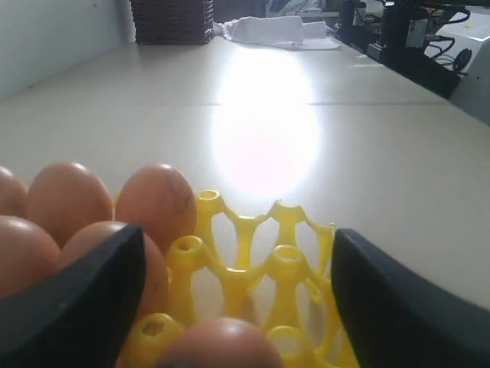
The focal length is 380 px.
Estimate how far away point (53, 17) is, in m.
0.800
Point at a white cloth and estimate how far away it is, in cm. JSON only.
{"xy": [268, 31], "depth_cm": 121.6}
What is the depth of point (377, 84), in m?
0.685
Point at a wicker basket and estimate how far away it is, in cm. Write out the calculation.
Position in the image: (172, 18)
Opposite edges: (134, 22), (213, 22)
Span in pixels = 213 - 134 = 79 px
Physical span ≈ 25.9 cm
Distance = focal length · physical span / span in pixels = 380 · 25.9 / 79 = 124.6 cm
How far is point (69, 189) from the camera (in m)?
0.196
